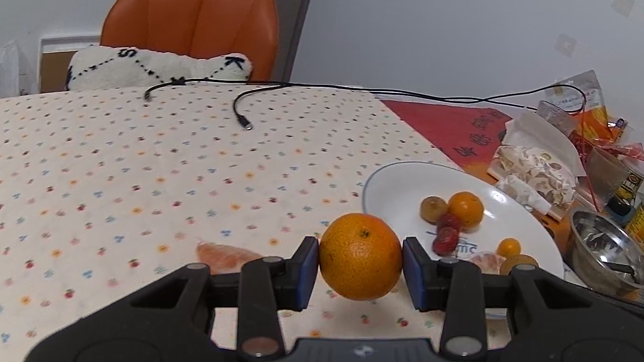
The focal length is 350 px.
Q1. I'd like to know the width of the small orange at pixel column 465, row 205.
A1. Maybe 3.9 cm.

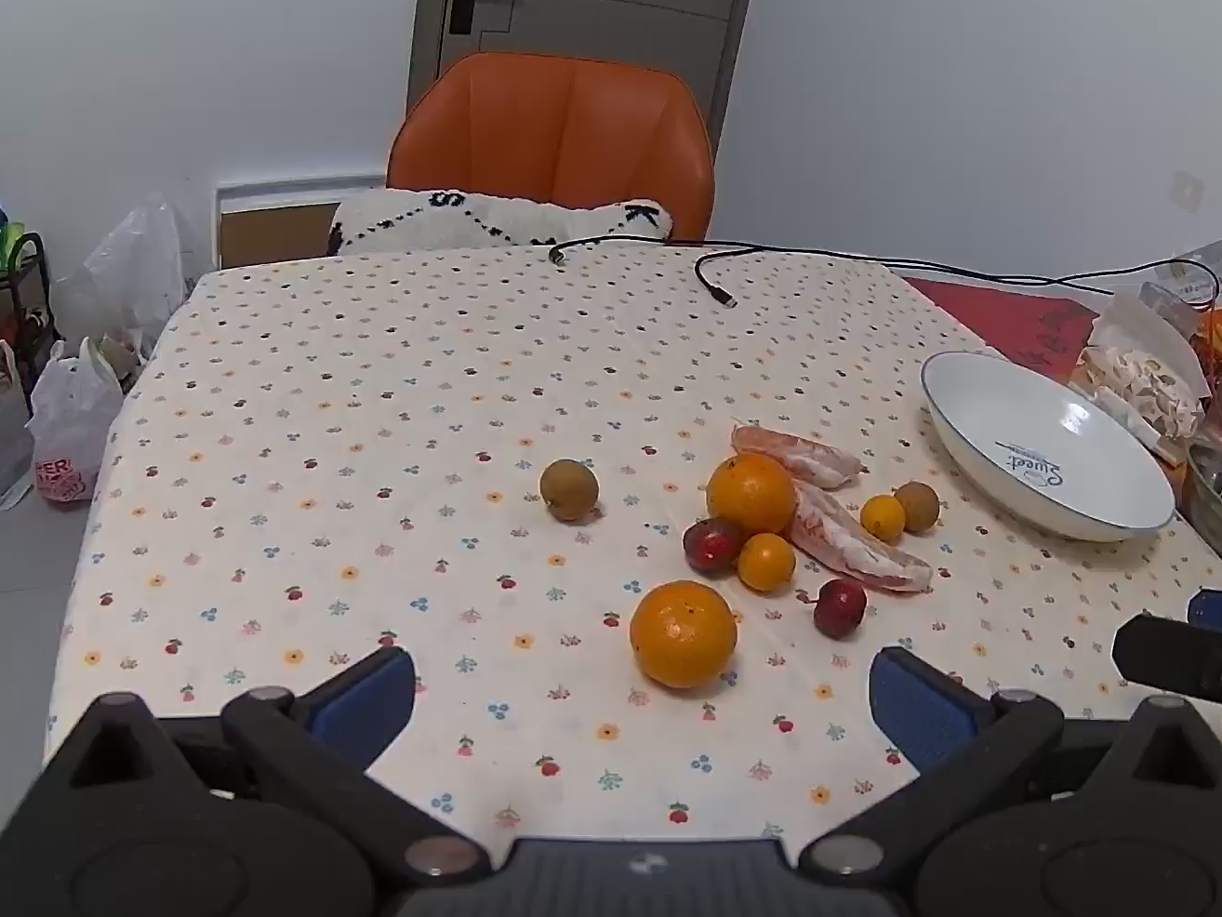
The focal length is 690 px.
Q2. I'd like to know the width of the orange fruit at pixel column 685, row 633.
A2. Maybe 3.8 cm.

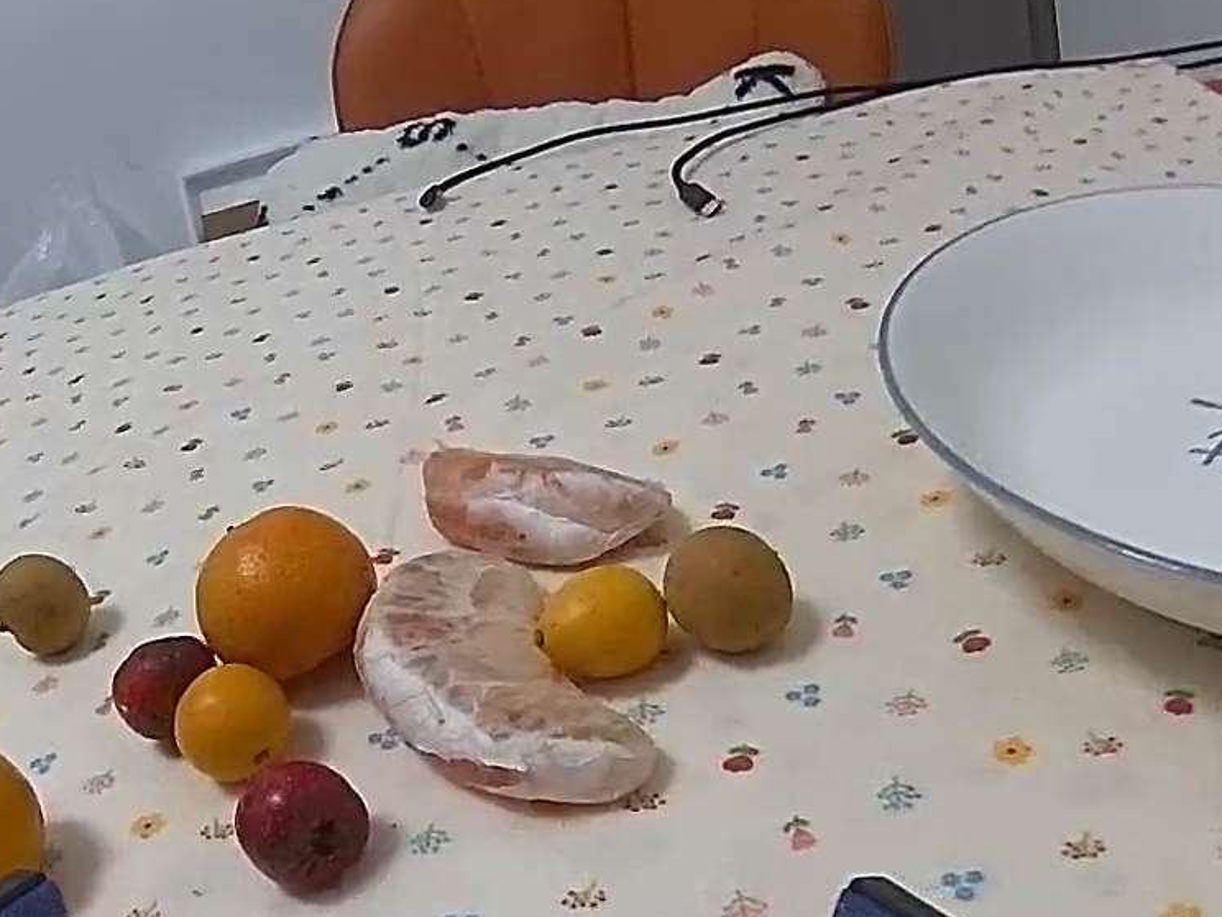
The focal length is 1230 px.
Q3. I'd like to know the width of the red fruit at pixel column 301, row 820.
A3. Maybe 2.5 cm.

